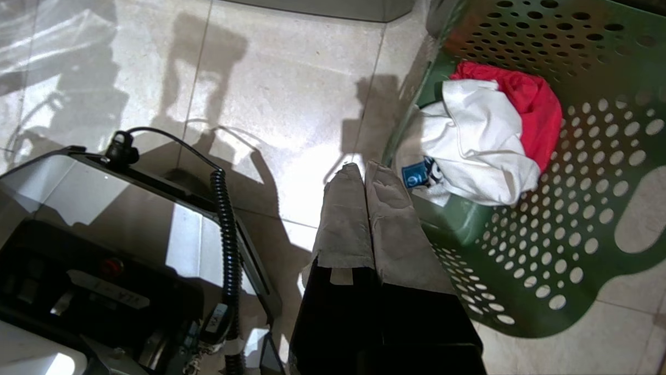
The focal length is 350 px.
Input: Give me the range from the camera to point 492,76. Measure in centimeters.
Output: 59 centimeters
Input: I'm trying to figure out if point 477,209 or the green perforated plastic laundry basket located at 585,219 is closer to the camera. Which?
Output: The green perforated plastic laundry basket located at 585,219
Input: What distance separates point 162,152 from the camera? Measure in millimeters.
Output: 732 millimeters
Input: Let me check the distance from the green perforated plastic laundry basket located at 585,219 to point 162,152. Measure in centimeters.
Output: 75 centimeters
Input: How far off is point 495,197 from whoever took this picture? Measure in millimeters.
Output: 595 millimeters
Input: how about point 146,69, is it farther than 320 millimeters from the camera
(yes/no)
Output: Yes
